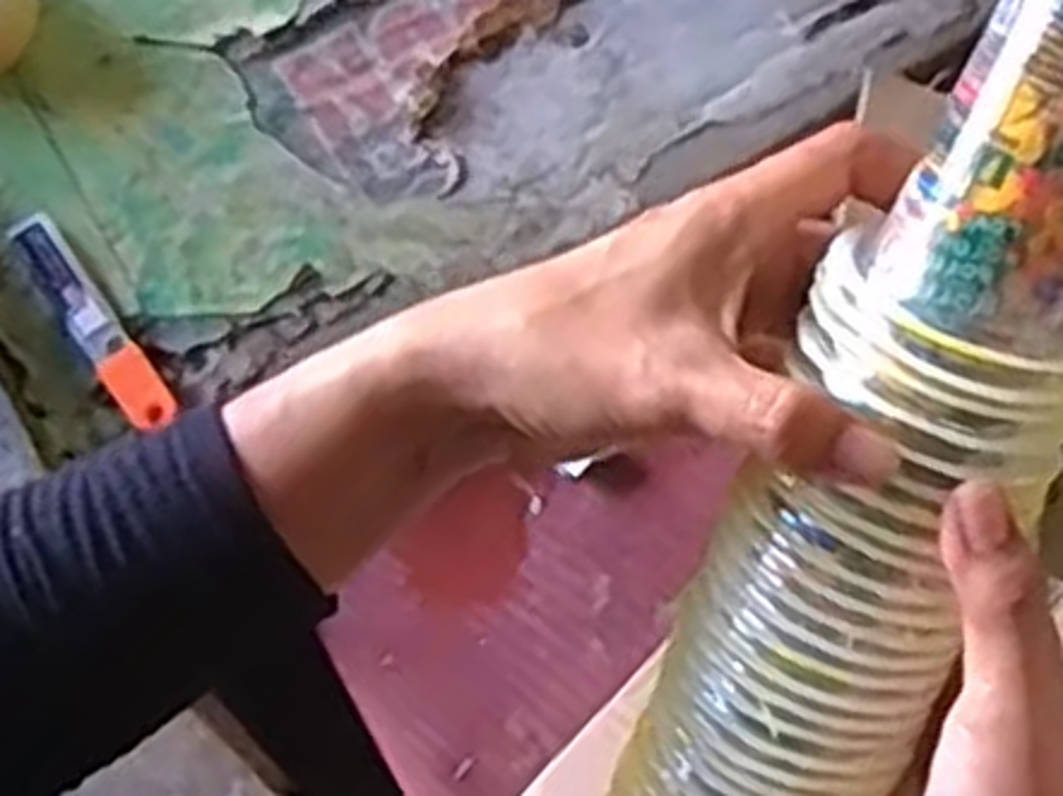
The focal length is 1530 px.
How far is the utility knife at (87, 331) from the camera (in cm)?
82.6
